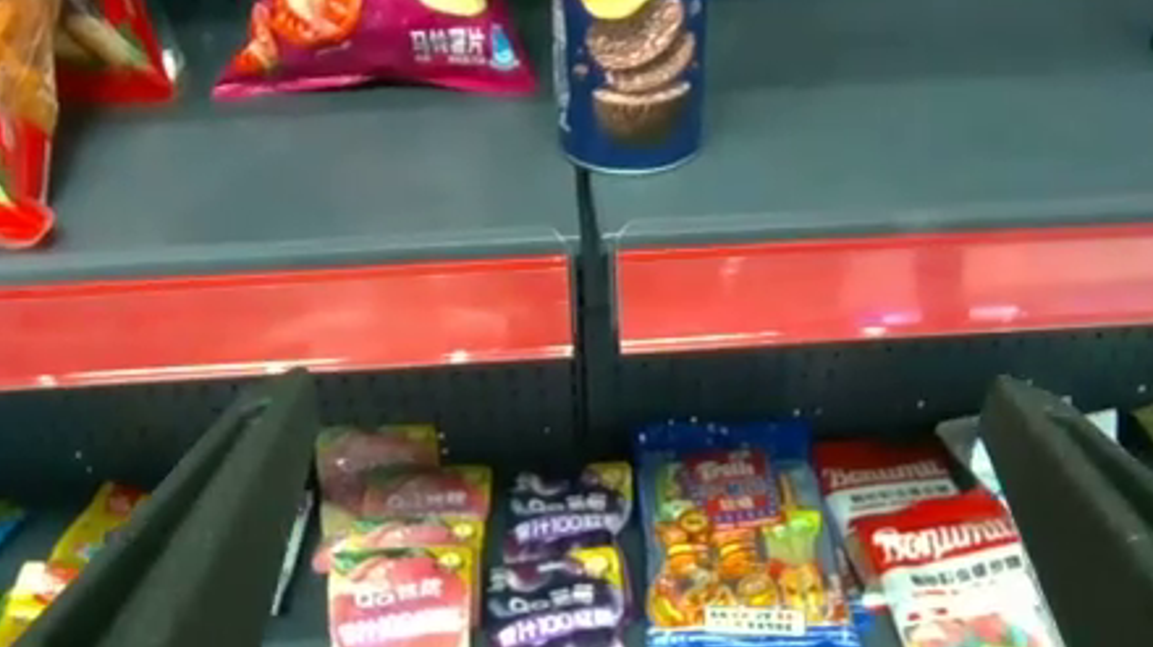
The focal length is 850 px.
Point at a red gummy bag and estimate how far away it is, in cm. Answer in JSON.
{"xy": [362, 19], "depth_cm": 41.5}
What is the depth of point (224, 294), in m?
0.320
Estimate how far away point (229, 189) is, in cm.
36.4
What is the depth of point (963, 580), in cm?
65.9
